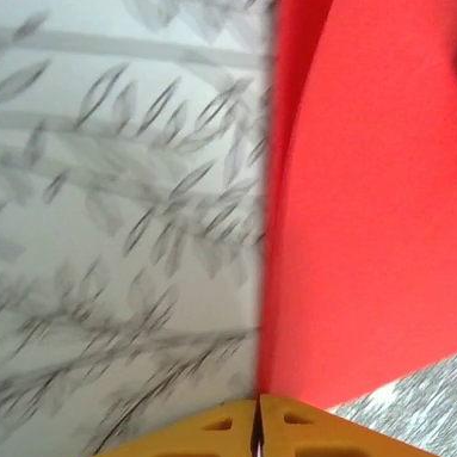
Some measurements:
Should the jaws be shifted right to match up with the red paper sheet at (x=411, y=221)?
=> yes
How far in the gripper's pointing direction does the red paper sheet lie beyond the fingertips? (in metres)
=> For the fingertips to be even with the red paper sheet, the arm must advance 0.020 meters.
How far should the fingers shift up or down, in the wrist frame, to be in line with the red paper sheet? (in metres)
=> In the gripper frame, the vertical correction needed to align with the red paper sheet is 0.035 meters up.
